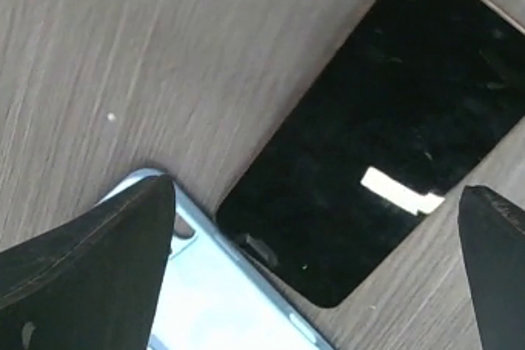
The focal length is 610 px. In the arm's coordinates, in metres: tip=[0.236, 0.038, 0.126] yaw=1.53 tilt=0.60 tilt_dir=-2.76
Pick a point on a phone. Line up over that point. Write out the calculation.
Phone: pixel (438, 73)
Going straight down, the gripper lands at: (391, 91)
Offset right in the picture ≈ 0.019 m
Offset up in the picture ≈ 0.009 m
Picture right, in the arm's axes = (cos(yaw), sin(yaw)) = (cos(1.53), sin(1.53)) = (0.041, 0.999)
Picture up, in the arm's axes = (-sin(yaw), cos(yaw)) = (-0.999, 0.041)
Move = offset right × picture right + offset up × picture up = 0.019 × (0.041, 0.999) + 0.009 × (-0.999, 0.041) = (-0.008, 0.019) m
Goal = tip + move = (0.236, 0.038) + (-0.008, 0.019) = (0.228, 0.057) m
Distance to move = √((-0.008)² + 0.019²) = 0.021 m
Already lined up (within 0.02 m)? 0.021 ≥ 0.02, so no
